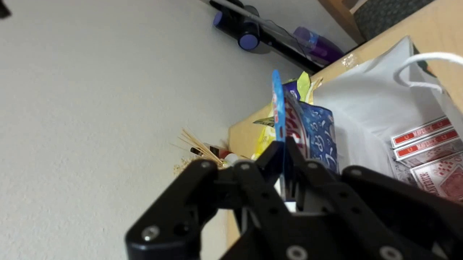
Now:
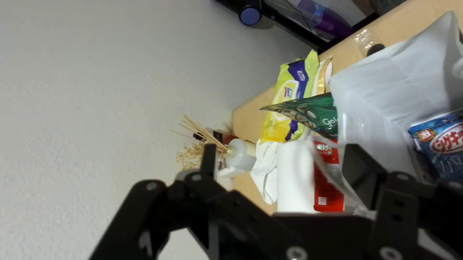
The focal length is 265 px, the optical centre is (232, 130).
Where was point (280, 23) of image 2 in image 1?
[276, 48]
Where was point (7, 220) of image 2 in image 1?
[7, 224]
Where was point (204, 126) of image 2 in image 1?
[202, 141]
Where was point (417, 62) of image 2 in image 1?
[387, 78]
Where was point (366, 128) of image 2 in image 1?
[348, 139]
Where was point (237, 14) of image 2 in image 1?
[236, 39]
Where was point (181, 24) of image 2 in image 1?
[183, 47]
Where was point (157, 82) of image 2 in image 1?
[158, 99]
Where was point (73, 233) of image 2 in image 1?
[70, 240]
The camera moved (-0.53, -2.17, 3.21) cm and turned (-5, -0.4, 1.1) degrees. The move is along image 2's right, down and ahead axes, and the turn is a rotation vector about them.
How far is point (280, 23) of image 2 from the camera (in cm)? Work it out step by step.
In image 1: (276, 48)
Lens distortion: small
With the camera's turn undone = (276, 48) rotated by (5, 0.4, -1.1) degrees = (277, 21)
Disparity in x = 277 - 280 = -3 px, too small to triangulate
Estimated depth: about 132.8 cm
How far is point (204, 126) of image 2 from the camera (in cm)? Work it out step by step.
In image 1: (202, 141)
Lens distortion: small
With the camera's turn undone = (202, 141) rotated by (5, 0.4, -1.1) degrees = (204, 118)
Disparity in y = 118 - 126 = -8 px, too small to triangulate
Estimated depth: about 81.9 cm
